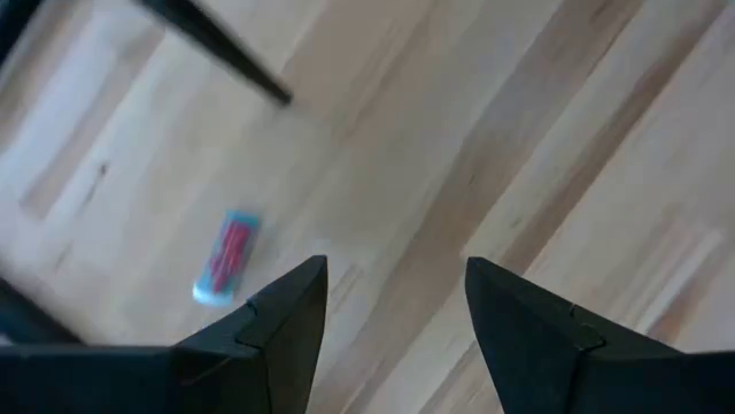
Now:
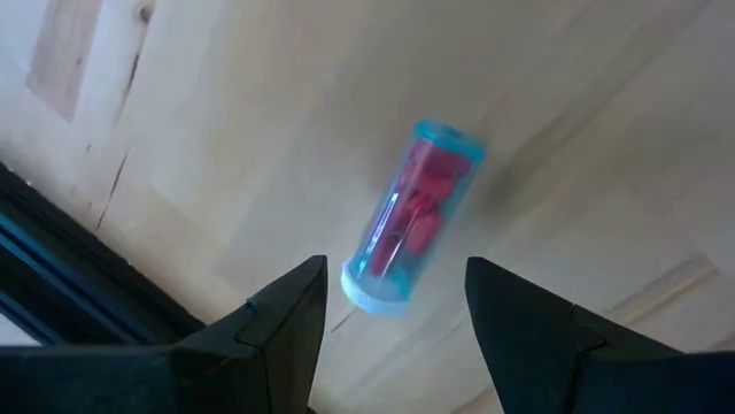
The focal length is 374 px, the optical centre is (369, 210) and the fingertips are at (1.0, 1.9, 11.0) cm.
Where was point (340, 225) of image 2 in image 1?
[194, 272]
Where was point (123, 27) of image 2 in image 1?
[89, 173]
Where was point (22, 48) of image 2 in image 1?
[23, 182]
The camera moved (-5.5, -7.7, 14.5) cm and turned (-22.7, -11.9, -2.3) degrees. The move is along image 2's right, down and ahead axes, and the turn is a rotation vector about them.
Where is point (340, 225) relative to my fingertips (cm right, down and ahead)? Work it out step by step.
Same point in image 1: (194, 272)
Lens distortion: small
With the camera's turn undone = (194, 272) rotated by (22.7, 11.9, 2.3) degrees = (281, 117)
Parallax in y = 117 - 225 = -108 px
Pixels from centre = 117 - 210 = -93 px
Depth = (focal length * move down - pixels from centre * move ahead) / parallax = (374 * (-7.7) - (-93) * 14.5) / (-108) = (-2879.8 - (-1348.5)) / (-108) = -1531.3 / (-108) = 14.2 cm
Right of the camera = (x - centre x) * depth / focal length = (340 - 369) * 14.2 / 374 = -1.1 cm
Down from the camera = (y - centre y) * depth / focal length = (225 - 210) * 14.2 / 374 = 0.6 cm
From the fingertips = (right, down, depth) - fingertips = (-1.1, 0.6, 14.2) - (1.0, 1.9, 11.0) = (-2.1, -1.3, 3.2) cm
Between the fingers? no
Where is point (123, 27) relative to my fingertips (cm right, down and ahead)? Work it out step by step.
Same point in image 1: (89, 173)
Lens distortion: small
With the camera's turn undone = (89, 173) rotated by (22.7, 11.9, 2.3) degrees = (175, 14)
Parallax in x = 175 - 123 = 52 px
Pixels from centre = 175 - 369 = -194 px
Depth = (focal length * move right - pixels from centre * move ahead) / parallax = (374 * (-5.5) - (-194) * 14.5) / 52 = (-2057 - (-2813)) / 52 = 756 / 52 = 14.5 cm
Right of the camera = (x - centre x) * depth / focal length = (123 - 369) * 14.5 / 374 = -9.5 cm
Down from the camera = (y - centre y) * depth / focal length = (27 - 210) * 14.5 / 374 = -7.1 cm
From the fingertips = (right, down, depth) - fingertips = (-9.5, -7.1, 14.5) - (1.0, 1.9, 11.0) = (-10.5, -9.0, 3.5) cm
Between the fingers? no
